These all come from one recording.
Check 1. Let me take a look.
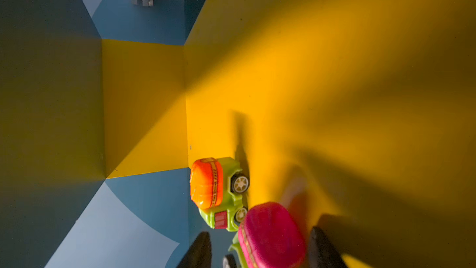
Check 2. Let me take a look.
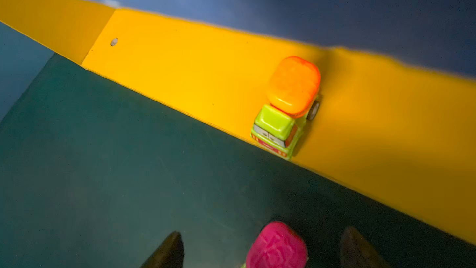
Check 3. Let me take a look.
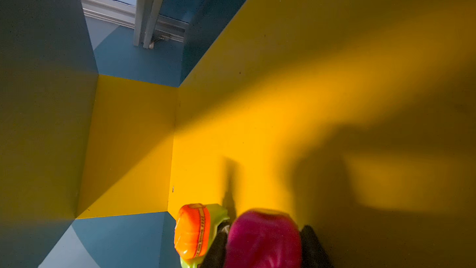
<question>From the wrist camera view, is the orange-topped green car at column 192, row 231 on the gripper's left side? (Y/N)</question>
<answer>Y</answer>
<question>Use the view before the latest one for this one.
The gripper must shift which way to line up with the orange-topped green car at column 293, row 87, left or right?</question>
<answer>right</answer>
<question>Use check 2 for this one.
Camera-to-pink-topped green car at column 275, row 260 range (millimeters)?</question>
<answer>104 mm</answer>
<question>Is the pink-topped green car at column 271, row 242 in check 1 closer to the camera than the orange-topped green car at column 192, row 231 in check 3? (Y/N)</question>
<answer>Y</answer>
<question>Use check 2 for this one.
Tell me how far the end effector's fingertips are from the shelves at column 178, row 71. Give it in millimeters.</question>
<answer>155 mm</answer>
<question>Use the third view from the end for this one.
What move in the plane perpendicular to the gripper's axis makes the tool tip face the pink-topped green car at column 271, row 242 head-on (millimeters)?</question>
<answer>7 mm right; 1 mm up</answer>
